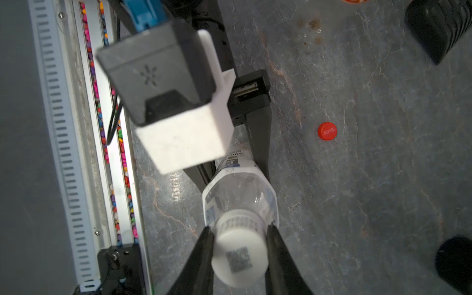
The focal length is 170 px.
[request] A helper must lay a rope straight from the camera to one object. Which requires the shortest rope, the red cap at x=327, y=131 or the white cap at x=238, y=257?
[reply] the white cap
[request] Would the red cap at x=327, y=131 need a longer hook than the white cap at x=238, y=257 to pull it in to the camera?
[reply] yes
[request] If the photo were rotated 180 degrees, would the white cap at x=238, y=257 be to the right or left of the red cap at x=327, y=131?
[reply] right
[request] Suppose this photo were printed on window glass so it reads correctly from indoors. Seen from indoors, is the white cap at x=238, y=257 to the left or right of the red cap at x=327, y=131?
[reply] left
